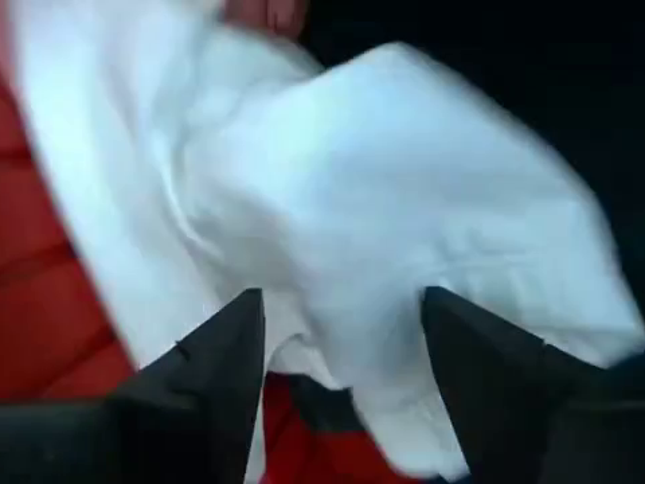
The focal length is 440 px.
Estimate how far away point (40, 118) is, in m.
0.13
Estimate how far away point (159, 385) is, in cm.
6.1
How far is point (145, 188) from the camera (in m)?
0.13
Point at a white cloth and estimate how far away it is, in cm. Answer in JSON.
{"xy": [341, 187], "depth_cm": 10.6}
